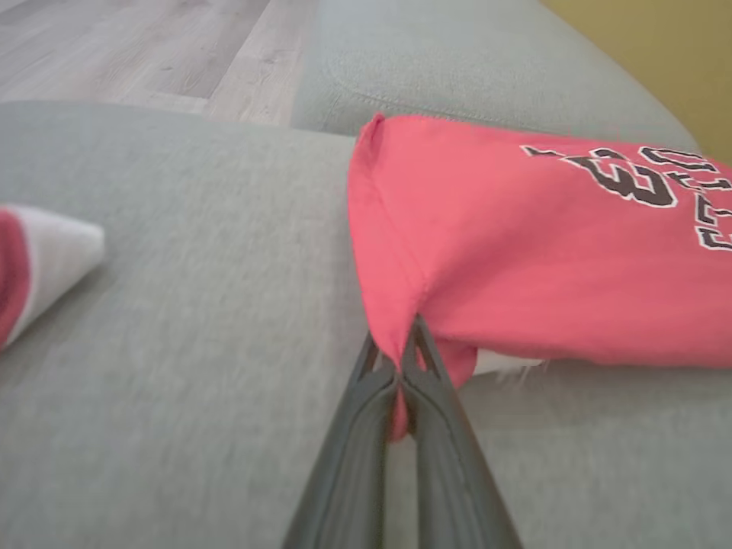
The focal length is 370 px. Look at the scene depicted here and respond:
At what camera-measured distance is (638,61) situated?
663 mm

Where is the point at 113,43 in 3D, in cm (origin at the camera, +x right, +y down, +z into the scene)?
(-75.1, -69.0, 116.0)

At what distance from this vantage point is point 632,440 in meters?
0.12

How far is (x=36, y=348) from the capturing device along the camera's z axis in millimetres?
120

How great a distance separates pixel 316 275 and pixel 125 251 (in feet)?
0.24

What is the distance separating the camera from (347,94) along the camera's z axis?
15.95 inches

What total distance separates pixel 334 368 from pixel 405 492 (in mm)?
45

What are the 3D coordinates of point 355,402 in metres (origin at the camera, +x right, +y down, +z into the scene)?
(-0.002, 0.025, 0.073)

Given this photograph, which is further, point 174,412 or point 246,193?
point 246,193

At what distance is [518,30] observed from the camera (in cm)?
57.0

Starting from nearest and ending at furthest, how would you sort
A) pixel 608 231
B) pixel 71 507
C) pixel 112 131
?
pixel 71 507 < pixel 608 231 < pixel 112 131

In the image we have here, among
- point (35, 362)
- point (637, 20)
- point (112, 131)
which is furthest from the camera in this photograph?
point (637, 20)

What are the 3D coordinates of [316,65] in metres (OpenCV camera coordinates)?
(-0.058, -0.248, 0.454)

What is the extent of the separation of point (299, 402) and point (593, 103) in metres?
0.52

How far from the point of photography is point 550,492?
0.345 ft

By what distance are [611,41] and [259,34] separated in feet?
3.86

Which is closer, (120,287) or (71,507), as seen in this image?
(71,507)

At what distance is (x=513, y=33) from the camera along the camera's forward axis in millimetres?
545

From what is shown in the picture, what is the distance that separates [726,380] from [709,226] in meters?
0.09

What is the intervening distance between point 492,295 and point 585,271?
0.05 m

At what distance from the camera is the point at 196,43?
4.125 feet

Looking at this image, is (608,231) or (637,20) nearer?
(608,231)

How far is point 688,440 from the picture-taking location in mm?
121
